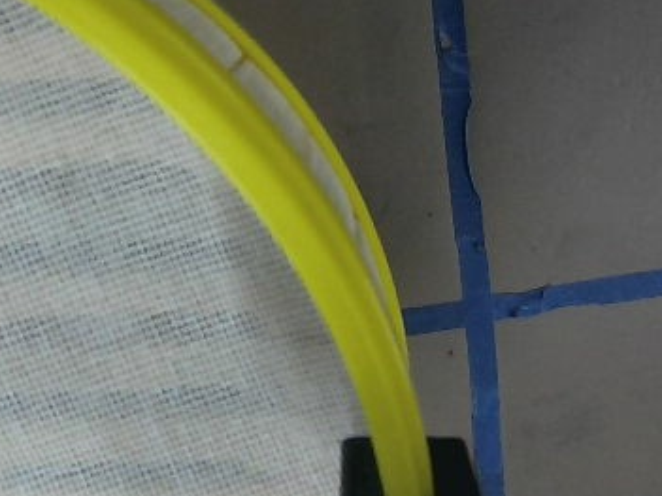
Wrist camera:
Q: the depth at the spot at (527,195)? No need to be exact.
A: The depth is 29 cm.
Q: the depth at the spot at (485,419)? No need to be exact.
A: The depth is 32 cm.
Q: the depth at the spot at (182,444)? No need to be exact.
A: The depth is 18 cm.
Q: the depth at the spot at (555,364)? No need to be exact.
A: The depth is 31 cm.
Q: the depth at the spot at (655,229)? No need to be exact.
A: The depth is 30 cm.
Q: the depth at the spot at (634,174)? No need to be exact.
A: The depth is 30 cm.
